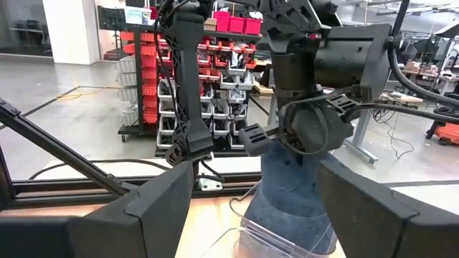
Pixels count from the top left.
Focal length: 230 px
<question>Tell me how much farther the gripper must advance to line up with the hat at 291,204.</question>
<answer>Close to 8.2 in.</answer>
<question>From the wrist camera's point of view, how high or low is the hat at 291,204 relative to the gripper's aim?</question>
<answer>7.3 in down.</answer>
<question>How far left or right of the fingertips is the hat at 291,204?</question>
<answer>Estimate: 3.4 in right.</answer>
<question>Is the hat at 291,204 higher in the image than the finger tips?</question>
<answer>No.</answer>
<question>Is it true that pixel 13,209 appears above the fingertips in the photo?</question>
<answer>No.</answer>
